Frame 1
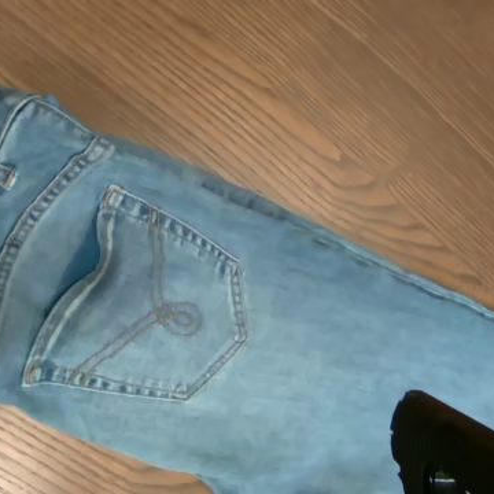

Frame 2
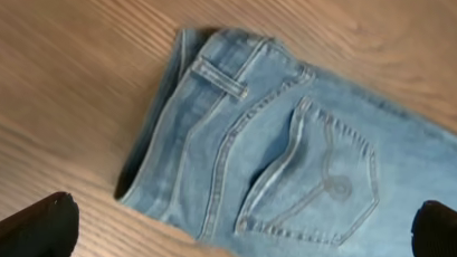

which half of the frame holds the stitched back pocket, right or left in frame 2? Right
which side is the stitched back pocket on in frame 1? Left
